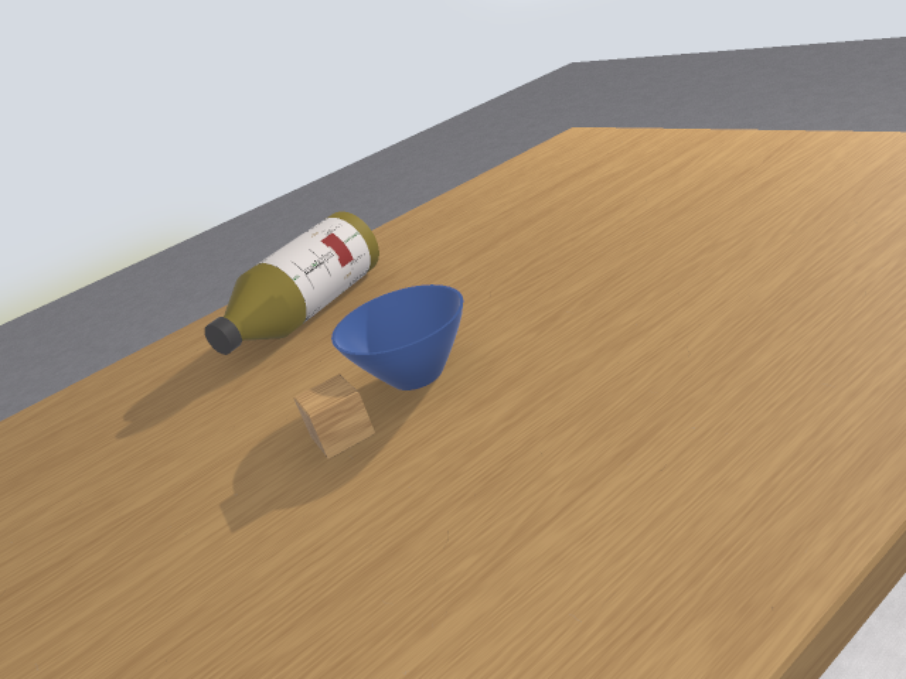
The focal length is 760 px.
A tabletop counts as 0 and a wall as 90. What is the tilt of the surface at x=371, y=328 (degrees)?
60
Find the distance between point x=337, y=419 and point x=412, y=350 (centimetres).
6.7
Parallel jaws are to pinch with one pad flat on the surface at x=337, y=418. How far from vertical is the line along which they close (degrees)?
90
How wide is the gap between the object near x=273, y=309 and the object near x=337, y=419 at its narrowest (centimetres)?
14.9
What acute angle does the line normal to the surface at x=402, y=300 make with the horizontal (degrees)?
25
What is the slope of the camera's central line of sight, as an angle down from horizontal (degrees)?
27
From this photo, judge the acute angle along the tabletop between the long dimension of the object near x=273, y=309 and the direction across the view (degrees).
58
